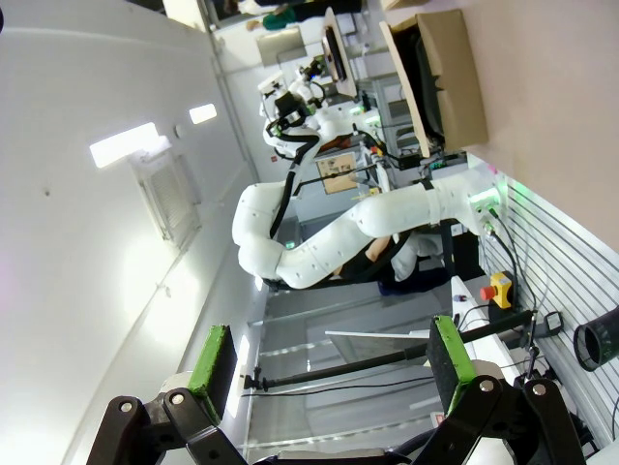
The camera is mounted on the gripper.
Ranking the surface at <70, 293> and the box at <445, 73> by depth, the farther comes out as the surface at <70, 293>.
Judging by eye, the surface at <8, 278> is 1.21 meters from the camera.
Of the surface at <372, 416> and the surface at <236, 287>, the more remote from the camera is the surface at <236, 287>.
Of the surface at <363, 115> and the surface at <324, 263>, the shallower in depth is the surface at <324, 263>.
